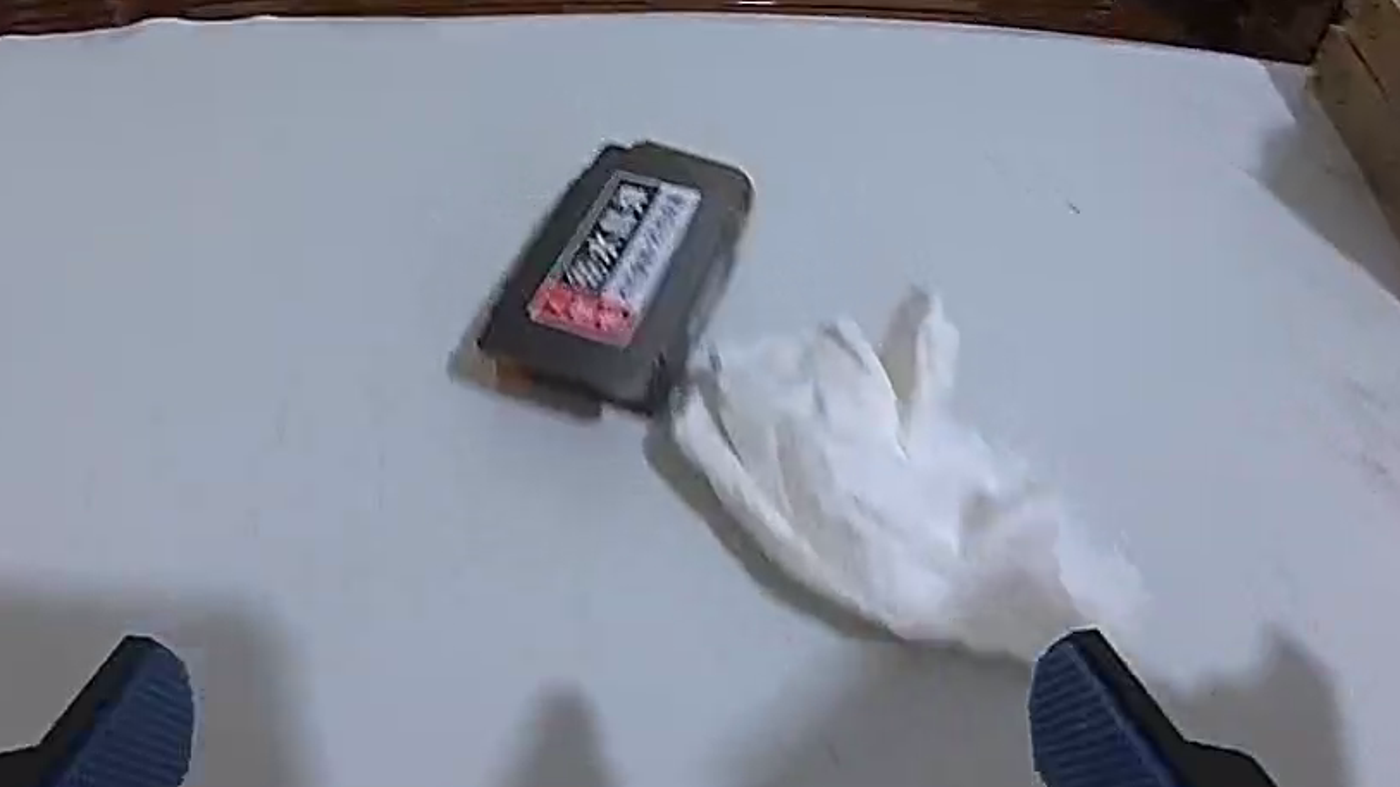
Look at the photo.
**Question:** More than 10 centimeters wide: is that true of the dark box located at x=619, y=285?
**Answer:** Nope.

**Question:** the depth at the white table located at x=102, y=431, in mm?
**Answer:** 279 millimeters.

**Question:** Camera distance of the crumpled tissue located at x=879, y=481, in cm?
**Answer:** 24.6 centimeters.

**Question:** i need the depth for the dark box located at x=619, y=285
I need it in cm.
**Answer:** 29.2 centimeters.

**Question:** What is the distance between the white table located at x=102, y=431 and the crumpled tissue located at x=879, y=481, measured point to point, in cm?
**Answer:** 21.3 centimeters.

